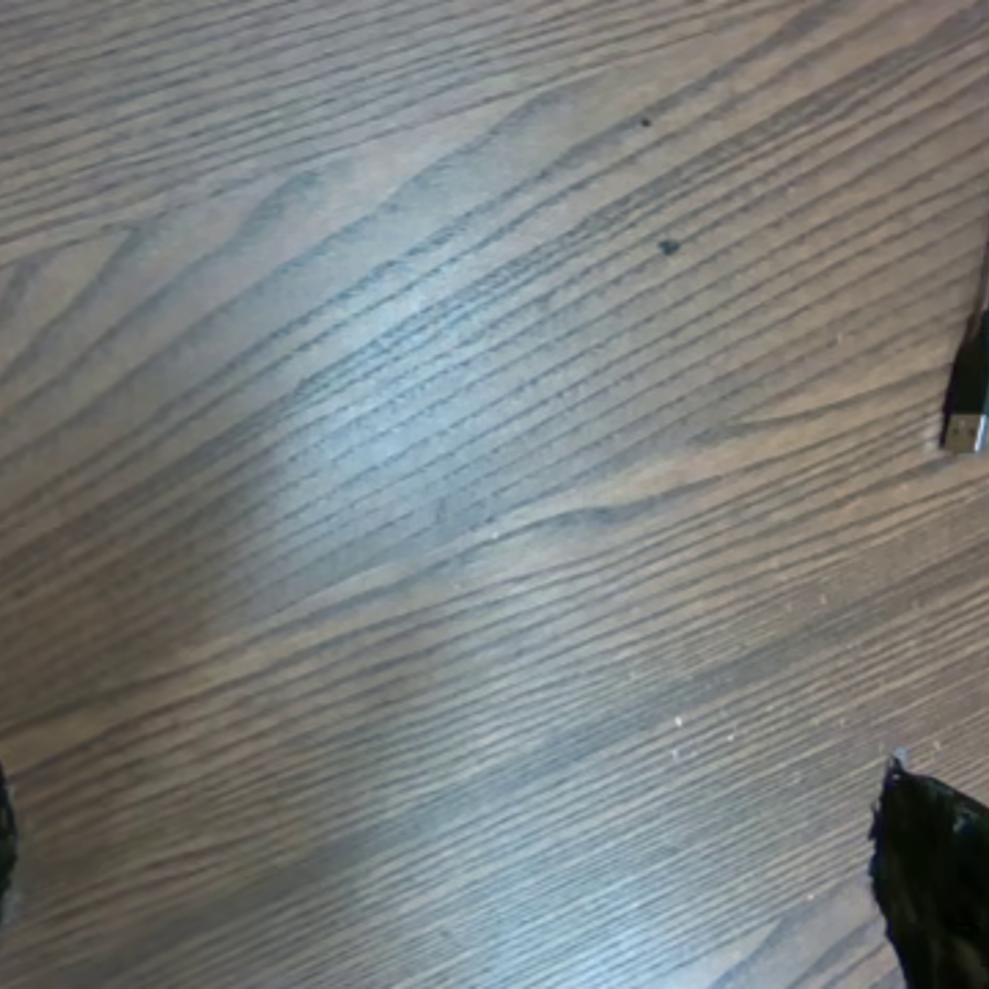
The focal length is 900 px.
(1) How far sideways must you move the gripper to be aligned with the small plug connector at 976,385? Use a full sentence.
Solution: Compared with the fingertips, the small plug connector at 976,385 sits off to the side by 18.1cm to the right.
(2) How much farther forward along the approach axis is the small plug connector at 976,385 than the fingertips? Use a full sentence.
Solution: Along the gripper's pointing direction, the small plug connector at 976,385 lies ahead of the fingertips by 22.4cm.
